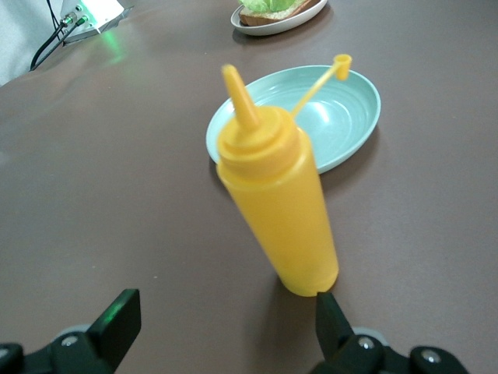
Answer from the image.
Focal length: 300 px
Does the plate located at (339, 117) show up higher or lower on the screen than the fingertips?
Higher.

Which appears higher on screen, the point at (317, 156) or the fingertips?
The point at (317, 156).

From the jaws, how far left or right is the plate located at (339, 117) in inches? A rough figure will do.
Right by 4 in.

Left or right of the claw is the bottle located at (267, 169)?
Right.

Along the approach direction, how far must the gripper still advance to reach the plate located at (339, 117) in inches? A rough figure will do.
8 in.

